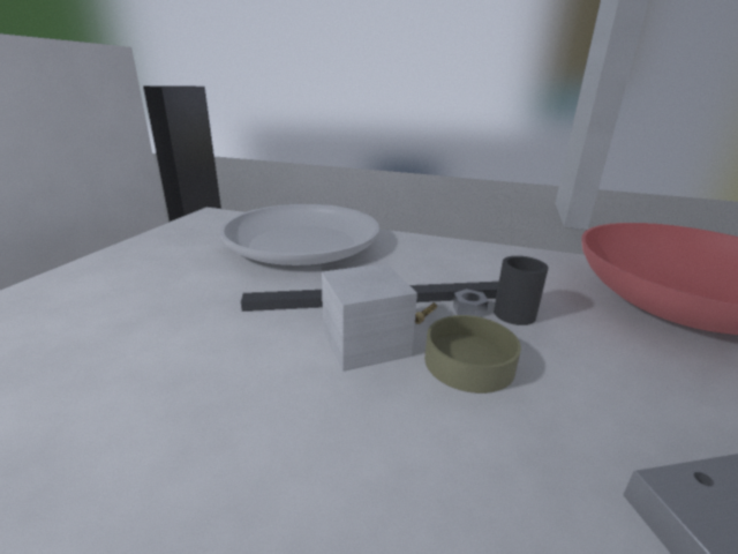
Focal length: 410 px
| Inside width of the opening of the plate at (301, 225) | 0.174 m |
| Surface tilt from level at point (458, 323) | 90° |
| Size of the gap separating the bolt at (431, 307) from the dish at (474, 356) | 0.024 m |
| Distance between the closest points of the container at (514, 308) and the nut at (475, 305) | 0.007 m |
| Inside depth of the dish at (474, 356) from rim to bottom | 0.017 m |
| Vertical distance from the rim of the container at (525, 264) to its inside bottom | 0.042 m |
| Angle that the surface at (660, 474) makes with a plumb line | 90° |
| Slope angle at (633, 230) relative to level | 67° |
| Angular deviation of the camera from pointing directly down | 64° |
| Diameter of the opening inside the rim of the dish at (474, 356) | 0.059 m |
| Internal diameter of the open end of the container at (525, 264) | 0.029 m |
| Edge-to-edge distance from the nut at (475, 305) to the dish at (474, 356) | 0.031 m |
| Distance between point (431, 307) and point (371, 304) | 0.099 m |
